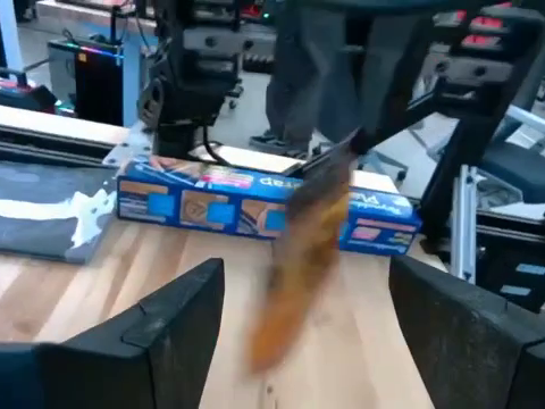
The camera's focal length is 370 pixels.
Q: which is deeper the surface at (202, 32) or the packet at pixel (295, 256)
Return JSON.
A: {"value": "surface at (202, 32)"}
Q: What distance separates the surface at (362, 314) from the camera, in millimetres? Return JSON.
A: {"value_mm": 362}
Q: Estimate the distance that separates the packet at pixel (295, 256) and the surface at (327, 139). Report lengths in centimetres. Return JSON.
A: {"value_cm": 5.8}
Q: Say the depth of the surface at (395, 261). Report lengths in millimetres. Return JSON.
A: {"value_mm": 102}
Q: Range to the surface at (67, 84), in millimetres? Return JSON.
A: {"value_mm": 2127}
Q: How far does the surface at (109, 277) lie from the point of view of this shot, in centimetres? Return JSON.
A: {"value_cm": 33.3}
